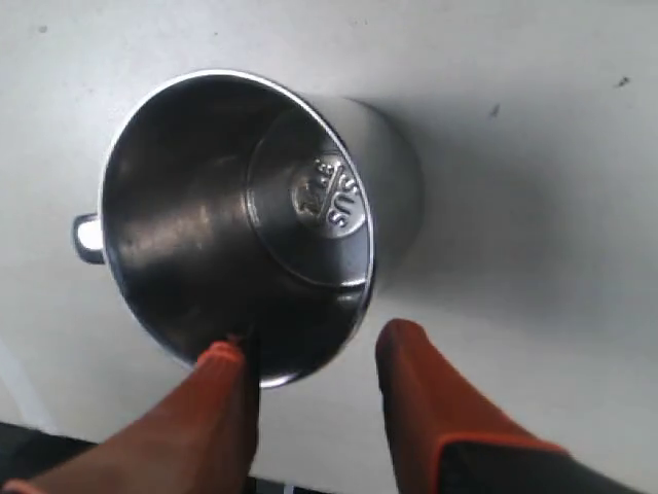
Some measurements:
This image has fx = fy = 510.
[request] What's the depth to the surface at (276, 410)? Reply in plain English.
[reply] Looks like 9.2 in.
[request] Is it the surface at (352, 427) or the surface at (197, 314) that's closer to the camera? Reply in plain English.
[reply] Going with the surface at (197, 314).
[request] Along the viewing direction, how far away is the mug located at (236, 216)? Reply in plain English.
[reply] About 8.0 in.
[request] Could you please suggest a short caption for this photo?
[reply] Gripper reaching toward an empty mug
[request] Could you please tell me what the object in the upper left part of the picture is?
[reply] It is a mug with a small handle on its left side.
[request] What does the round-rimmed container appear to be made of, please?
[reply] Shiny metal, likely stainless steel
